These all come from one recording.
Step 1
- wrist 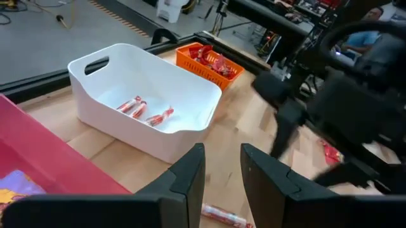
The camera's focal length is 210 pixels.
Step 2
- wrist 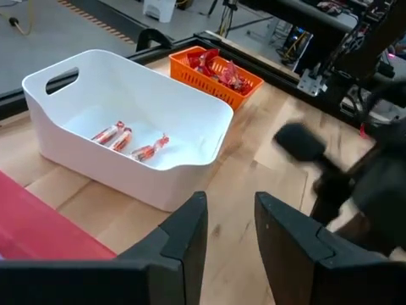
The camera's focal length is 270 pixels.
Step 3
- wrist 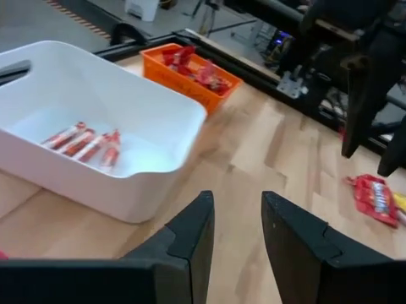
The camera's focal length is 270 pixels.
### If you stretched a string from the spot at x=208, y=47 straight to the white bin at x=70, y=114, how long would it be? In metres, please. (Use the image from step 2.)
0.465

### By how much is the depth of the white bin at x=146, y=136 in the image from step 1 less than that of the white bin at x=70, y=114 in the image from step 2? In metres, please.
0.064

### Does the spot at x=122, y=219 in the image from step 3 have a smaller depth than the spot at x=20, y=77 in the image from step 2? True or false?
True

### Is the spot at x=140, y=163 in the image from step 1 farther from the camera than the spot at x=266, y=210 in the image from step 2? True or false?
True

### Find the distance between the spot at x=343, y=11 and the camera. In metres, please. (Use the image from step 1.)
0.474

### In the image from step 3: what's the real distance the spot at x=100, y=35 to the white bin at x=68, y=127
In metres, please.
2.794

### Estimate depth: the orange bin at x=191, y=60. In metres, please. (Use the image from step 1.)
0.466

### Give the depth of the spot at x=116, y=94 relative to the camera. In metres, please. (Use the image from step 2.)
0.373

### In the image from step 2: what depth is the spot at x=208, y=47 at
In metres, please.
0.703

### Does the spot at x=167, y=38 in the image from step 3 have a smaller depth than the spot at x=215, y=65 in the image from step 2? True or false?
False

